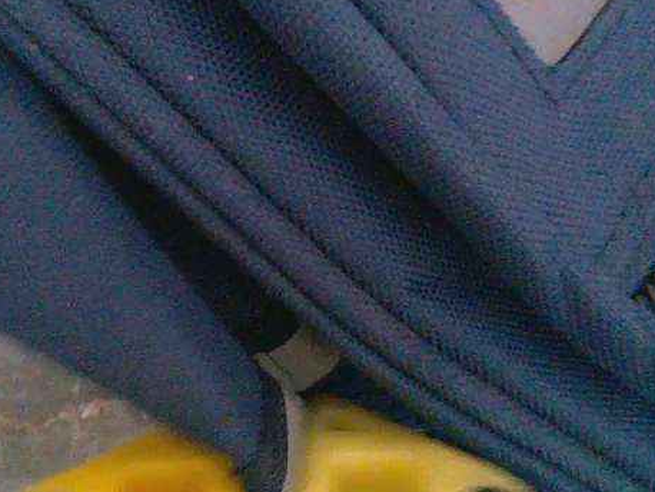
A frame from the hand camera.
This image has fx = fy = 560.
Q1. What distance separates the point at [273, 198] from the point at [129, 59] (centimeters)? Answer in JSON.
A1. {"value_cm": 2.3}

Q2. Tell me the distance from the camera to the point at [496, 361]. Report lengths in centimeters. Answer in JSON.
A2. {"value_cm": 7.9}

Q3. distance camera the point at [273, 198]
Report lengths in centimeters. Answer in JSON.
A3. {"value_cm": 6.9}

Q4. Camera distance of the point at [289, 245] (centimeters)? Answer in JSON.
A4. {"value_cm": 7.0}

